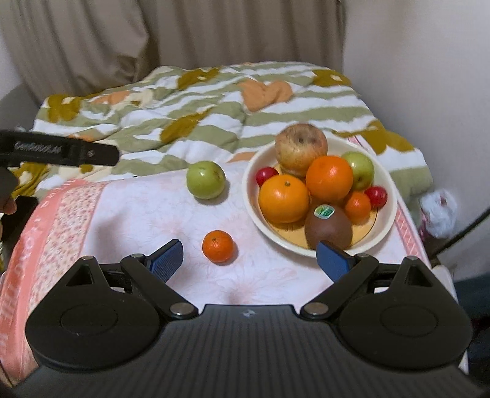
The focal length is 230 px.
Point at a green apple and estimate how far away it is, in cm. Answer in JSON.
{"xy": [205, 178], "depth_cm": 28.8}
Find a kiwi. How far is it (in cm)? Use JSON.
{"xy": [327, 223], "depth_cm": 22.2}
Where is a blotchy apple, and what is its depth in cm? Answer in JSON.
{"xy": [302, 143], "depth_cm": 27.7}
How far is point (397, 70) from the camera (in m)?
0.672
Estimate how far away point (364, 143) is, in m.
0.373
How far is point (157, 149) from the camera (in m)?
0.711
